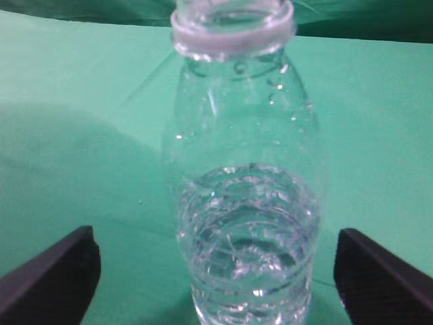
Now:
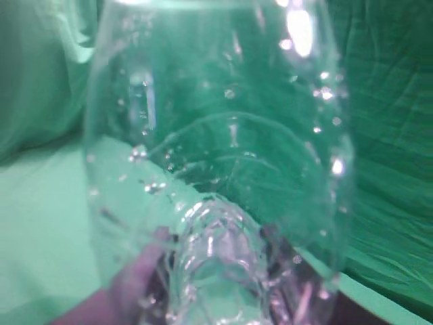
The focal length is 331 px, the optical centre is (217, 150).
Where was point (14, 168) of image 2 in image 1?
out of view
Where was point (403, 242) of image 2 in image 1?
out of view
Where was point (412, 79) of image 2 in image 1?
out of view
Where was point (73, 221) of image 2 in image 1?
out of view
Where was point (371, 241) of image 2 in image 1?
out of view
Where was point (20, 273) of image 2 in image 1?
out of view
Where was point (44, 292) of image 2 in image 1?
out of view
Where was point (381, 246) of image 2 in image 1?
out of view
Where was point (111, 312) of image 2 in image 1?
on the gripper
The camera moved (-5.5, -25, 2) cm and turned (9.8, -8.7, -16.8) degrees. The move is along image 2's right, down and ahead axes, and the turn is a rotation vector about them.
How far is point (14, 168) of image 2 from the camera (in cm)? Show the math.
Same point in image 1: out of view, so can't triangulate
Estimated depth ≈ 65.5 cm
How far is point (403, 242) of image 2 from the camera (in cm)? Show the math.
Same point in image 1: out of view, so can't triangulate
Estimated depth ≈ 44.3 cm
